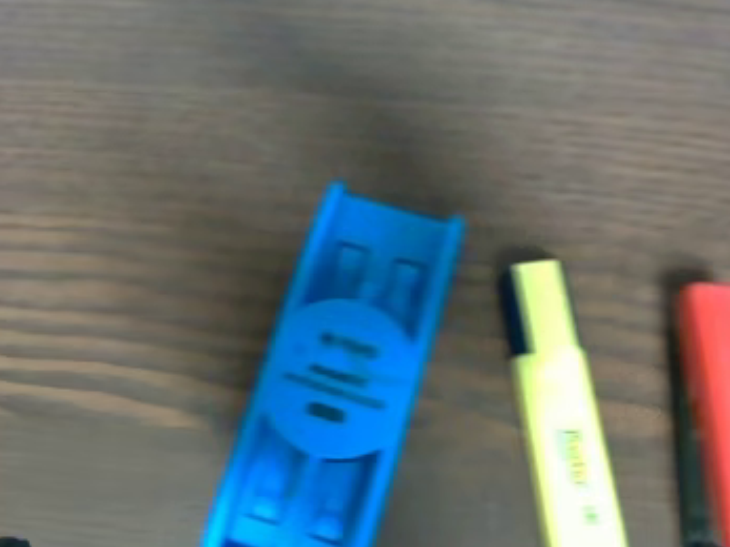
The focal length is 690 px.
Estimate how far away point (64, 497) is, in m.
0.25
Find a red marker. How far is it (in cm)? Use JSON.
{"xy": [718, 325], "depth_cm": 22.8}
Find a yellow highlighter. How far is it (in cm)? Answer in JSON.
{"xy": [560, 417], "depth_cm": 23.7}
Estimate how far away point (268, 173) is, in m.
0.28
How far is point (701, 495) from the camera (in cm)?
24.3
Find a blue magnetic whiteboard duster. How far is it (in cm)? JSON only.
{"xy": [297, 505], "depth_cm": 23.1}
